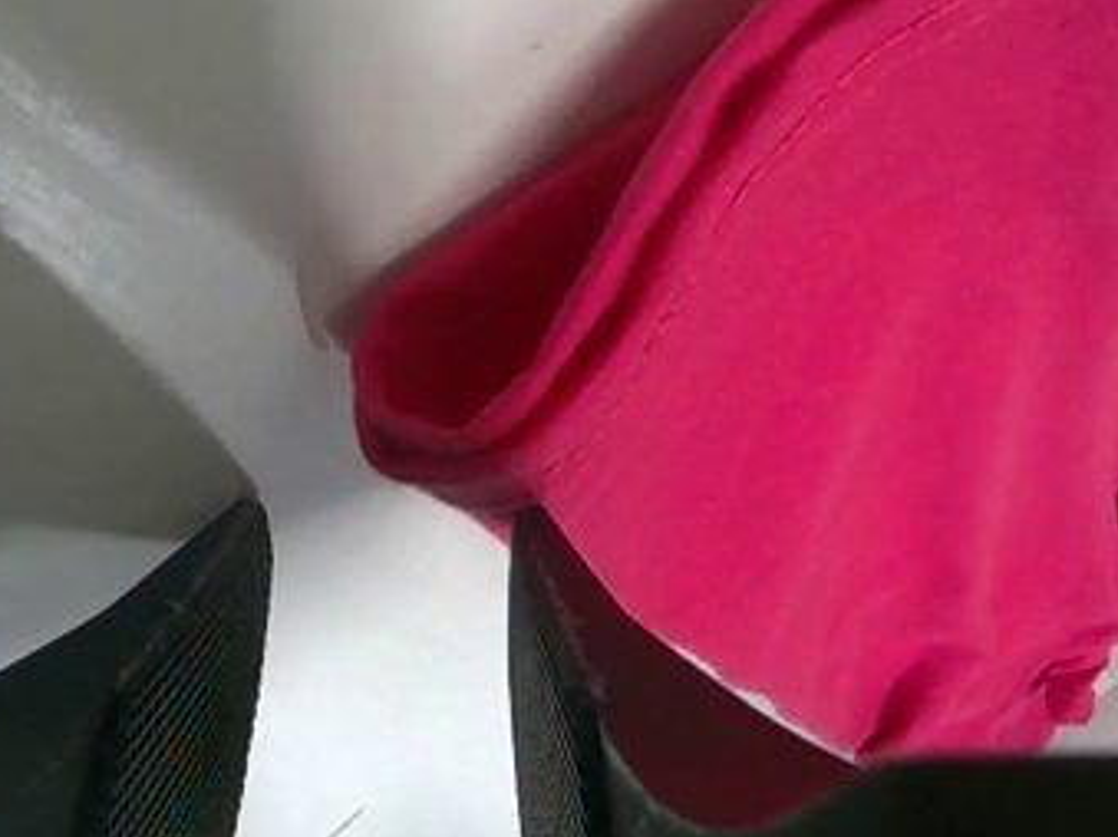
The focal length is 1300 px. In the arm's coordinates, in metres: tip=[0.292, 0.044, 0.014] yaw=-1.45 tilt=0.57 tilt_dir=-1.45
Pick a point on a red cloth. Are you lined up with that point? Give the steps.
Red cloth: pixel (1060, 225)
Going straight down, the gripper lands at: (347, 477)
Offset right in the image ≈ 0.110 m
Offset up in the image ≈ -0.003 m
Image right, in the arm's axes = (cos(yaw), sin(yaw)) = (cos(-1.45), sin(-1.45)) = (0.121, -0.993)
Image up, in the arm's axes = (-sin(yaw), cos(yaw)) = (0.993, 0.121)
Move = offset right × image right + offset up × image up = 0.110 × (0.121, -0.993) + (-0.003) × (0.993, 0.121) = (0.010, -0.110) m
Target = tip + move = (0.292, 0.044) + (0.010, -0.110) = (0.302, -0.066) m
Length of the move = √(0.010² + (-0.110)²) = 0.110 m
Lined up (within 0.02 m)? 0.110 ≥ 0.02, so no
